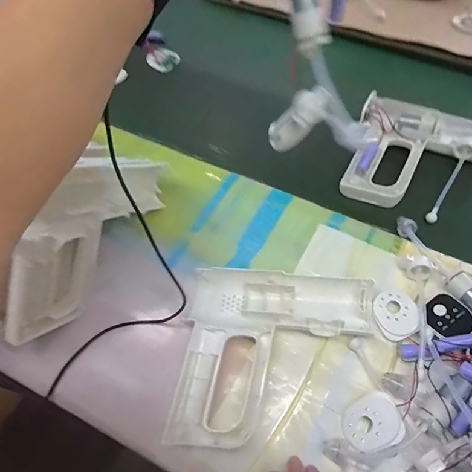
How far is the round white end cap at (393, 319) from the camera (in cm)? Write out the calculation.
Edge pixels: (395, 291), (395, 342)
Physical span ~ 5.7 cm
Span in the image = 342 - 291 = 51 px
Focal length ~ 350 px
Depth = focal length * physical span / span in the image = 350 * 5.7 / 51 = 39.1 cm
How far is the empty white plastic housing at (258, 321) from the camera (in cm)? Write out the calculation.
Edge pixels: (191, 331), (374, 331)
Physical span ~ 19.6 cm
Span in the image = 374 - 191 = 183 px
Depth = focal length * physical span / span in the image = 350 * 19.6 / 183 = 37.5 cm
